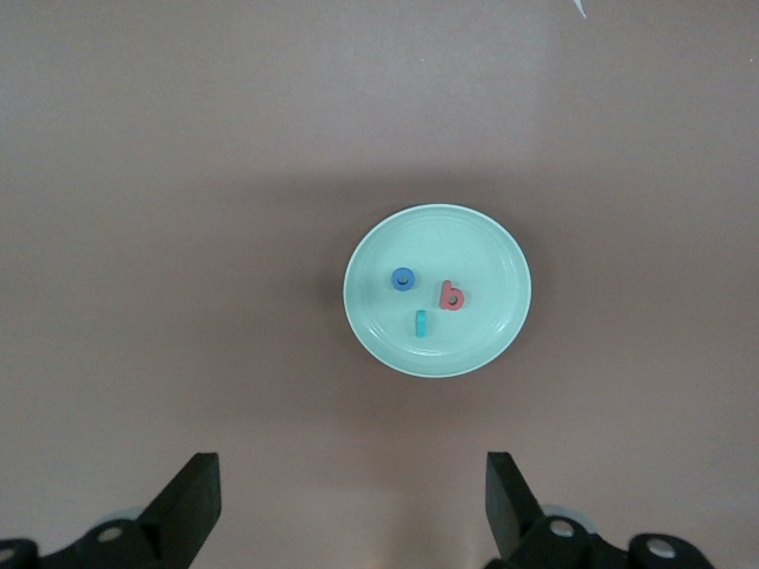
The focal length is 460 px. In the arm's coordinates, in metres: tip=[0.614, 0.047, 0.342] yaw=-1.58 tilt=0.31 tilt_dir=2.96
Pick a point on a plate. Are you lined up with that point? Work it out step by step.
Plate: pixel (446, 325)
Going straight down, the gripper lands at: (389, 227)
Error right in the picture ≈ 0.062 m
Error up in the picture ≈ -0.114 m
Picture right, in the arm's axes = (cos(yaw), sin(yaw)) = (cos(-1.58), sin(-1.58)) = (-0.009, -1.000)
Picture up, in the arm's axes = (-sin(yaw), cos(yaw)) = (1.000, -0.009)
Move = error right × picture right + error up × picture up = 0.062 × (-0.009, -1.000) + (-0.114) × (1.000, -0.009) = (-0.115, -0.061) m
Goal = tip + move = (0.614, 0.047) + (-0.115, -0.061) = (0.499, -0.014) m
Length of the move = √((-0.115)² + (-0.061)²) = 0.130 m
Lined up (within 0.02 m)? 0.130 ≥ 0.02, so no
